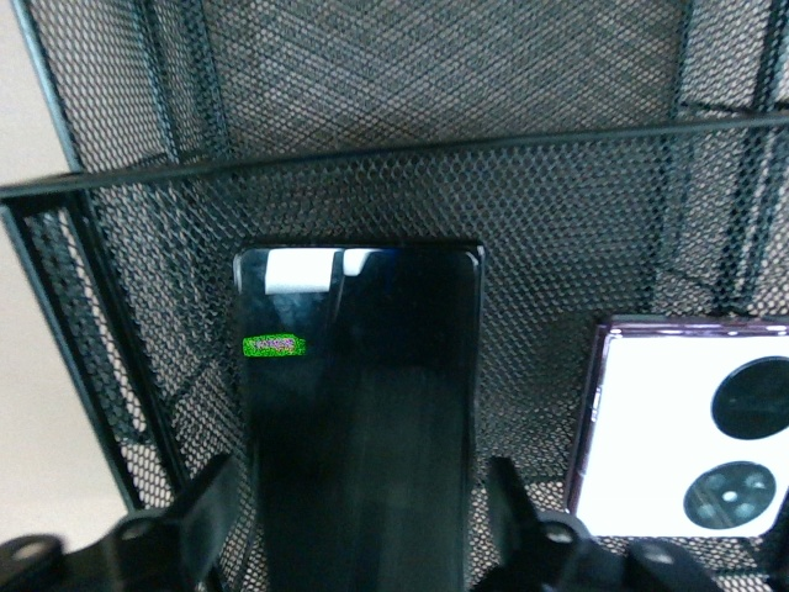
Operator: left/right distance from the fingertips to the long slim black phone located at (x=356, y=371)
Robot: Left: 0.2 cm
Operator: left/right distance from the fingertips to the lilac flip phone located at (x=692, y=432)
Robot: Right: 10.8 cm
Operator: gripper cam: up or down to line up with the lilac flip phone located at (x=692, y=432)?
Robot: Up
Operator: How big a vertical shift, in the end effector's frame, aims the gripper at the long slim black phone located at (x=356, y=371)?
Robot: Up: 3.9 cm
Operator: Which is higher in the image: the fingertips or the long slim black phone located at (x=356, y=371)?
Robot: The long slim black phone located at (x=356, y=371)
